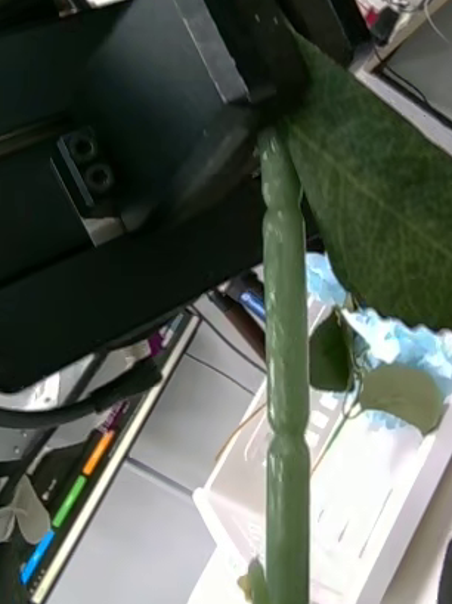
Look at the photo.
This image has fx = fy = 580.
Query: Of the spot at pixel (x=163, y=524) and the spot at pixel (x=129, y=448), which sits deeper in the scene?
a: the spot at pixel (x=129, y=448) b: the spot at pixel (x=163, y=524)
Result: b
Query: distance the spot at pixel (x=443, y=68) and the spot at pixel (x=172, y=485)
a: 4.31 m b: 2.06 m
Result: b
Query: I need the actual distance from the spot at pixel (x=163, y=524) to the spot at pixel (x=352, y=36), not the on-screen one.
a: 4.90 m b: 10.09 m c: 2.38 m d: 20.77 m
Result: c
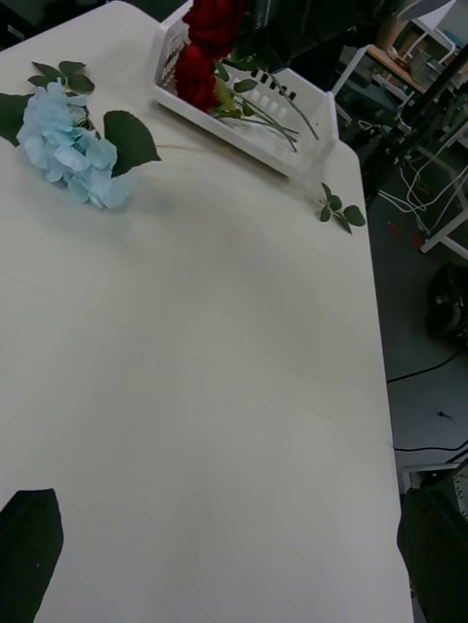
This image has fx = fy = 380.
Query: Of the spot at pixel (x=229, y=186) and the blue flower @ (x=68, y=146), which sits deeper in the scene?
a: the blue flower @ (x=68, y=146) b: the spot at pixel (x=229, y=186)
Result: b
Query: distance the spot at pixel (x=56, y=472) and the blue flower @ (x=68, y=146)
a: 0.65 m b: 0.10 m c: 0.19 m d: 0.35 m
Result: d
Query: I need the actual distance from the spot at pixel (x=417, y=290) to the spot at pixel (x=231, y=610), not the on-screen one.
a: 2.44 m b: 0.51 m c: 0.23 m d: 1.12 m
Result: a
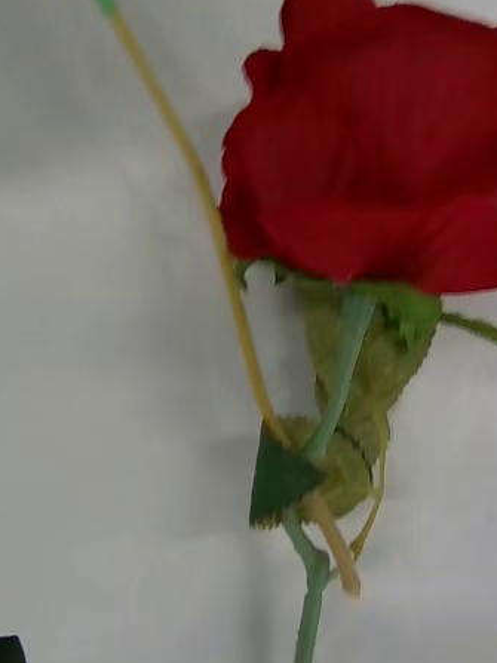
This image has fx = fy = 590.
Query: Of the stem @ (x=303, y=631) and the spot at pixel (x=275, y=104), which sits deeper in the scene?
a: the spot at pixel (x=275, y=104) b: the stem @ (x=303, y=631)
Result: b
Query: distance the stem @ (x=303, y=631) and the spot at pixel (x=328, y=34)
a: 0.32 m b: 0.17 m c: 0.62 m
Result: b
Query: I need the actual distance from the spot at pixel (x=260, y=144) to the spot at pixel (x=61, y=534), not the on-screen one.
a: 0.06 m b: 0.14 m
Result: b
